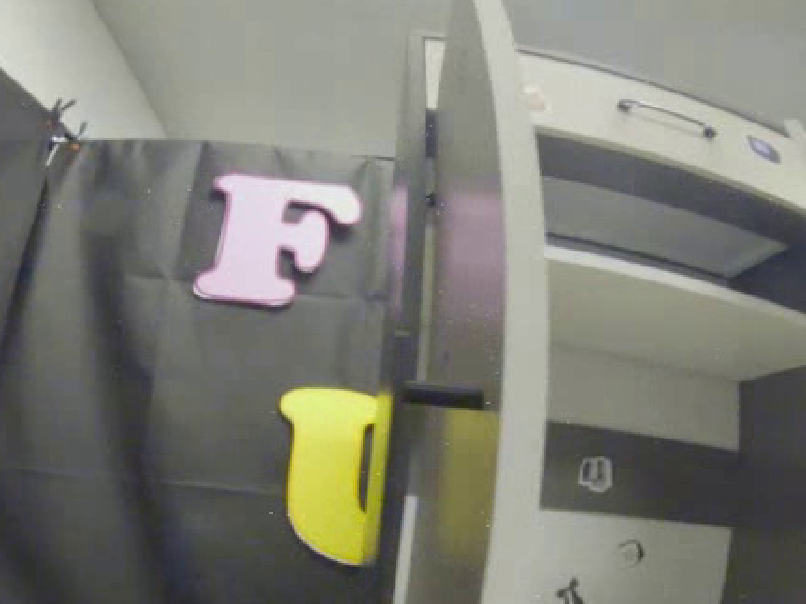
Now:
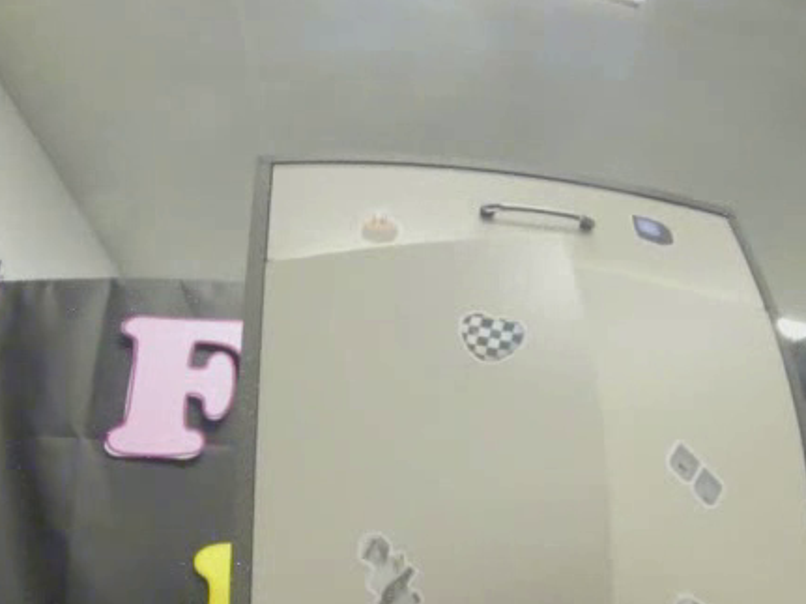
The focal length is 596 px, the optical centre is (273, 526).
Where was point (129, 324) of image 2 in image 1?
[222, 180]
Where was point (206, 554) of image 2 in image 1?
[294, 397]
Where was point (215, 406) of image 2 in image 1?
[308, 259]
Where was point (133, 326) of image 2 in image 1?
[226, 182]
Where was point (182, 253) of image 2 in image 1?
[253, 125]
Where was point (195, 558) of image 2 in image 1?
[281, 400]
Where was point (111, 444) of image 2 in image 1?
[200, 287]
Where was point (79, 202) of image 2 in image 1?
[146, 80]
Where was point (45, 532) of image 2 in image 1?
[129, 371]
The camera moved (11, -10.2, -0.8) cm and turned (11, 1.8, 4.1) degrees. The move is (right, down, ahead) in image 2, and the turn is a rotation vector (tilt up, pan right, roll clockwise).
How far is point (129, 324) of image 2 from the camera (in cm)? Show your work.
Match in image 1: (222, 180)
Lens distortion: too large to triangulate
Depth ~ 113.2 cm
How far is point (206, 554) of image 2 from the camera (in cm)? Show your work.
Match in image 1: (294, 397)
Lens distortion: too large to triangulate
Depth ~ 102.1 cm
